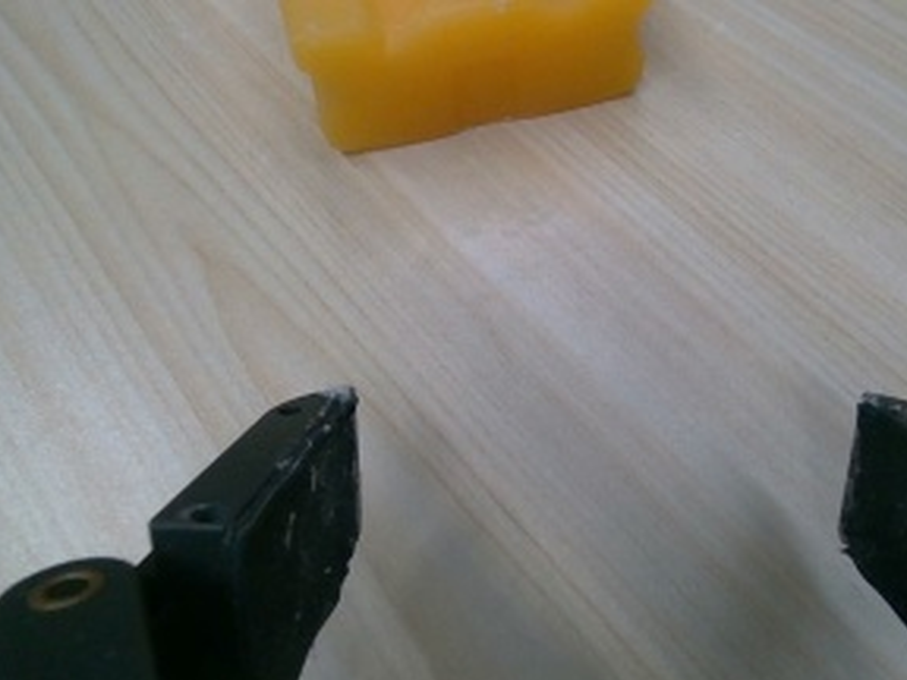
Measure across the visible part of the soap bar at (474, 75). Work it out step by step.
True span ≈ 6.8 cm
Opposite edges: (313, 75), (637, 75)
Span in pixels = 637 - 313 = 324 px
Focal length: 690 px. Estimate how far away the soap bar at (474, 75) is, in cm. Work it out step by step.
Distance = focal length * true span / span in pixels = 690 * 6.8 / 324 = 14.5 cm
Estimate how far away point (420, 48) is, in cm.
12.7
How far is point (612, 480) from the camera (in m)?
0.121
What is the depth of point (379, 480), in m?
0.121
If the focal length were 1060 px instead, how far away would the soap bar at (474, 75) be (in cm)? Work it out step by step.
Distance = focal length * true span / span in pixels = 1060 * 6.8 / 324 = 22.2 cm
